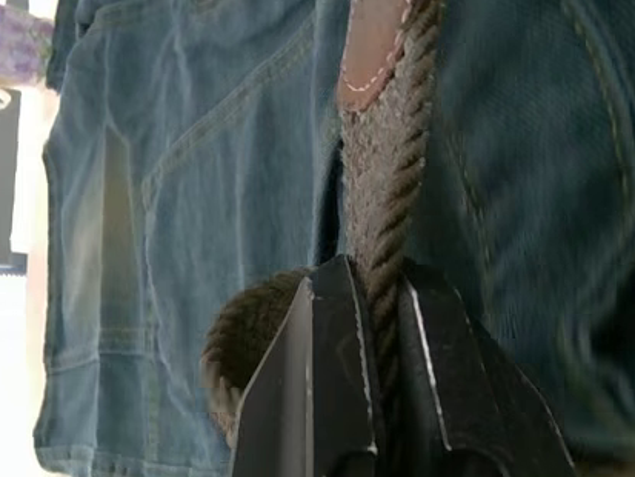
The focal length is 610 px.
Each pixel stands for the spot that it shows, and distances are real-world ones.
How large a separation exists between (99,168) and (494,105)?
30.7cm

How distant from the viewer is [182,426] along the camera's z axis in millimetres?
251

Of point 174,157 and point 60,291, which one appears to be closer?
point 174,157

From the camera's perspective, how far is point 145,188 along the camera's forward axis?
314 mm

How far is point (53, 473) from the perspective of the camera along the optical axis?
16.71 inches

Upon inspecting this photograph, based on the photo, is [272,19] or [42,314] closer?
[272,19]

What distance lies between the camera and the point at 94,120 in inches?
14.91

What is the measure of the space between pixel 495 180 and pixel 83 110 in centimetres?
34.1

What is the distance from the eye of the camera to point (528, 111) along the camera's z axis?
11.3 cm

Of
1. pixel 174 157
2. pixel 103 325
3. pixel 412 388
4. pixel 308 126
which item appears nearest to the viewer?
pixel 412 388

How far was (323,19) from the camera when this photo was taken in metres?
0.184

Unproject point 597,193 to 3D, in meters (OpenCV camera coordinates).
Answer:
(0.048, -0.008, 0.102)

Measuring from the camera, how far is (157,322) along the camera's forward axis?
28.8 cm

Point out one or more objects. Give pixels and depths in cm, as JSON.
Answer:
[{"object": "belt", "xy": [383, 179], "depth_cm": 8.9}]

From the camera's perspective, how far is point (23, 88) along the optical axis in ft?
1.681

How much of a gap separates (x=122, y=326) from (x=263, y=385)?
27.7 centimetres

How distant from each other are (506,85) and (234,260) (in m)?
0.136

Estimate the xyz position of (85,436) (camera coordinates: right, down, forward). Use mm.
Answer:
(-142, 121, 367)
